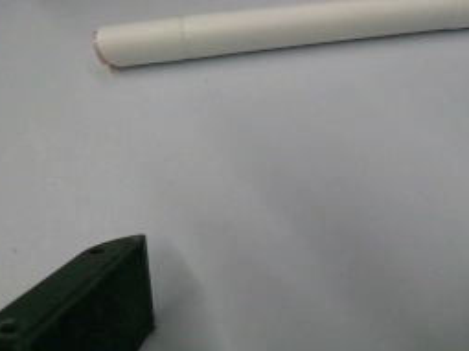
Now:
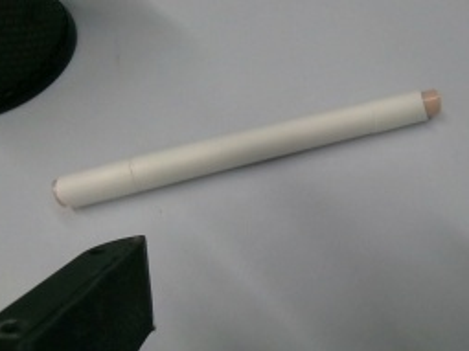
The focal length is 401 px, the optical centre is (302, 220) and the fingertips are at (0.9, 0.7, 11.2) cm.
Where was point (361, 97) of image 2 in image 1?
out of view
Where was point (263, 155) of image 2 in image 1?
[329, 36]
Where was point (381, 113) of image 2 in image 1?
[465, 3]
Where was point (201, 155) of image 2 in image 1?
[260, 24]
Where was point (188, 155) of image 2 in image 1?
[246, 22]
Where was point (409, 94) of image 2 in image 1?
out of view
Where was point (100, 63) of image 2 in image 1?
out of view
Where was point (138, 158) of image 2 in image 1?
[192, 18]
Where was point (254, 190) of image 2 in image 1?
[307, 79]
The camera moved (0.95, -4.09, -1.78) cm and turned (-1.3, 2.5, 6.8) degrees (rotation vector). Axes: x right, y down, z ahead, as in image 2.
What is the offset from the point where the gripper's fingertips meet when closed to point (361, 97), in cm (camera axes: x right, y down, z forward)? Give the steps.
In image 1: out of view, so can't triangulate
Depth by eye ≈ 16.8 cm
Right of the camera = (x − centre x) × depth / focal length = (361 − 302) × 16.8 / 401 = 2.5 cm
Down from the camera = (y − centre y) × depth / focal length = (97 − 220) × 16.8 / 401 = -5.2 cm
From the fingertips = (right, down, depth) − fingertips = (2.5, -5.2, 16.8) − (0.9, 0.7, 11.2) = (1.6, -5.9, 5.6) cm
Between the fingers? no
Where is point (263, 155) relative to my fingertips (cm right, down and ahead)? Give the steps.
In image 1: (329, 36)
Lens distortion: small
Without the rotation = (329, 36) rotated by (1.3, -2.5, -6.8) degrees = (289, 24)
Parallax in y = 24 − 155 = -131 px
Pixels from centre = 24 − 220 = -196 px
Depth = (focal length × move down − pixels from centre × move ahead) / parallax = (401 × (-4.09) − (-196) × (-1.78)) / (-131) = (-1640.09 − 348.88) / (-131) = -1988.97 / (-131) = 15.2 cm
Right of the camera = (x − centre x) × depth / focal length = (263 − 302) × 15.2 / 401 = -1.5 cm
Down from the camera = (y − centre y) × depth / focal length = (155 − 220) × 15.2 / 401 = -2.5 cm
From the fingertips = (right, down, depth) − fingertips = (-1.5, -2.5, 15.2) − (0.9, 0.7, 11.2) = (-2.4, -3.2, 4.0) cm
Between the fingers? no
